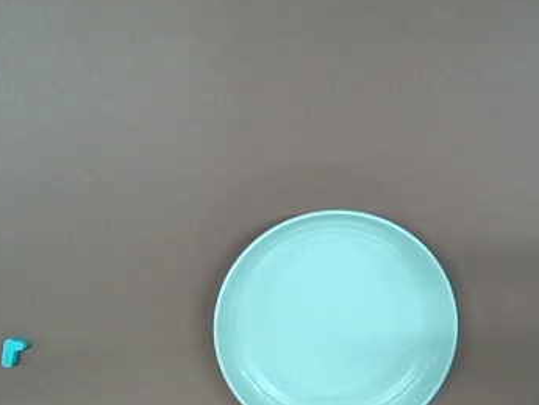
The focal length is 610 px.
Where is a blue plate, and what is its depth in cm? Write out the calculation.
Position in the image: (338, 316)
Edge pixels: (214, 327), (456, 327)
Apparent span = 456 - 214 = 242 px
Real span ~ 19.7 cm
Distance from the camera = focal length * real span / apparent span = 610 * 19.7 / 242 = 49.7 cm
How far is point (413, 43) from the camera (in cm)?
47.0
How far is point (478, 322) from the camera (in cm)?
51.8
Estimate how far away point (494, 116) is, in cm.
48.4
